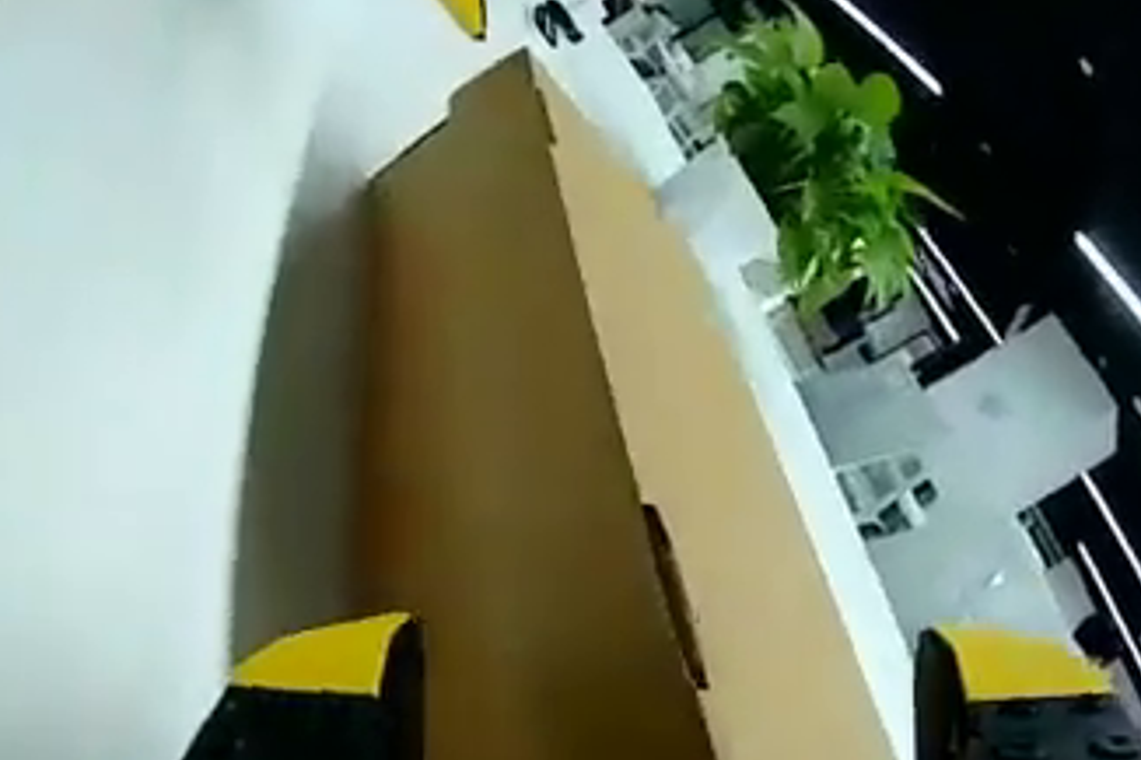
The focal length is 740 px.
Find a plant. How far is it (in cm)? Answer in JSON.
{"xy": [806, 127], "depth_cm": 78.7}
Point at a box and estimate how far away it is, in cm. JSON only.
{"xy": [659, 744], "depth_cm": 11.8}
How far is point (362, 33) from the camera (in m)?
0.392
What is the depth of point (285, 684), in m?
0.080
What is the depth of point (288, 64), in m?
0.296
